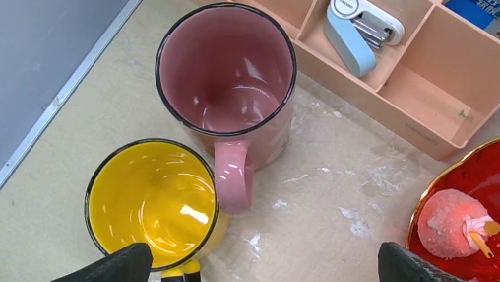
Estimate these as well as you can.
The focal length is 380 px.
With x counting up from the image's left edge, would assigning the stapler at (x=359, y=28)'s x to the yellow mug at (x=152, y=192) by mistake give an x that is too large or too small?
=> Too large.
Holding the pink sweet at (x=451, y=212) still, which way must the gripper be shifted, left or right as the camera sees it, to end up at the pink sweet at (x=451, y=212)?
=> Right.
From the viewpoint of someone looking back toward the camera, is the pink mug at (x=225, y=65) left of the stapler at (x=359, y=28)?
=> No.
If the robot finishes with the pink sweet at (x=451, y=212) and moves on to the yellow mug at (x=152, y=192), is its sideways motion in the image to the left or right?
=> Left.
